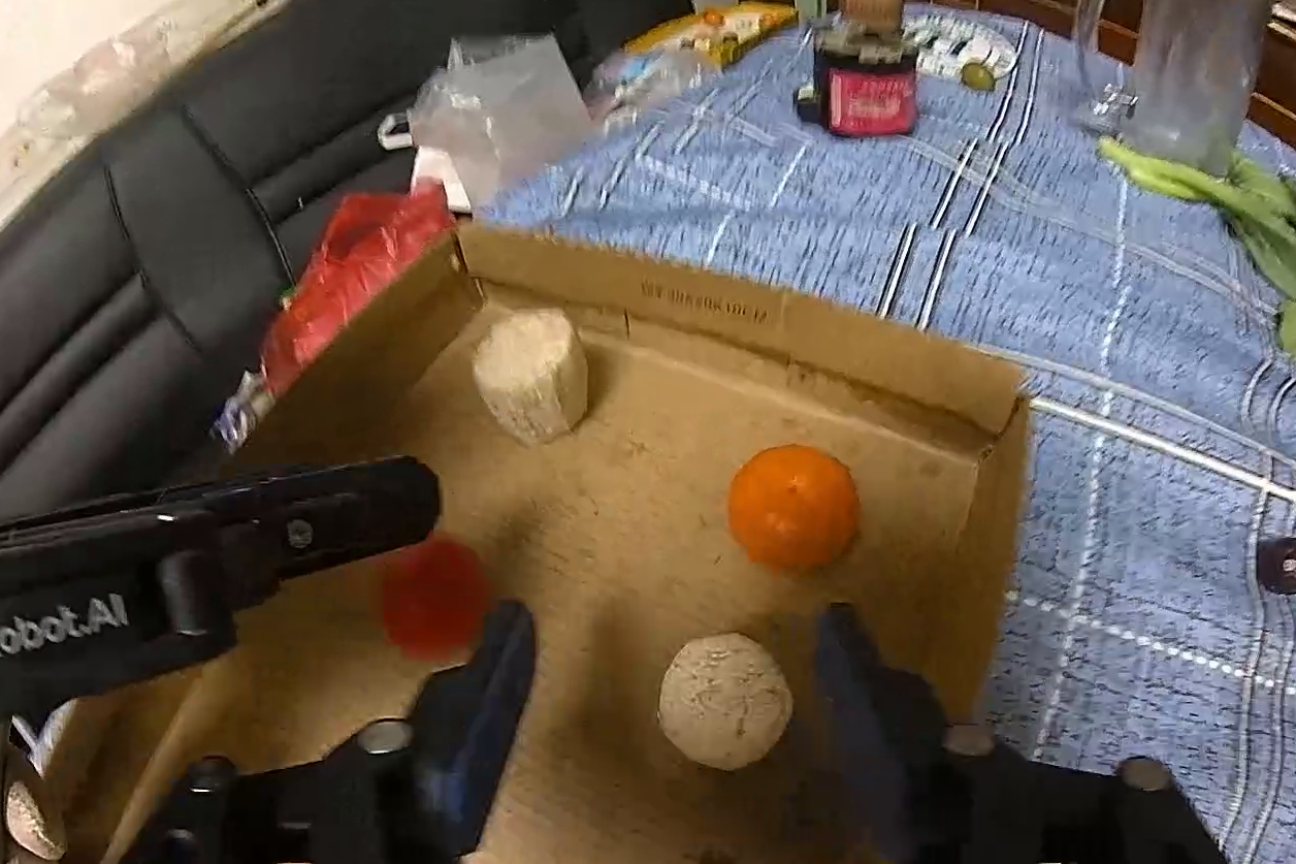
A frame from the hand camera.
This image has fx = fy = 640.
For the beige stubby fruit at [531, 375] to get to the red jar, it must be dragged across the image to the right.
Which way the tomato at [433, 597] moves to reach the beige round fruit at [724, 700], left or right in the image: right.
the on-screen vertical direction for getting the tomato at [433, 597] to the beige stubby fruit at [531, 375] is up
the depth move for the tomato at [433, 597] to reach the red jar, relative to the camera, is farther
Distance to the camera of the red jar, compared with the beige stubby fruit at [531, 375]: farther.
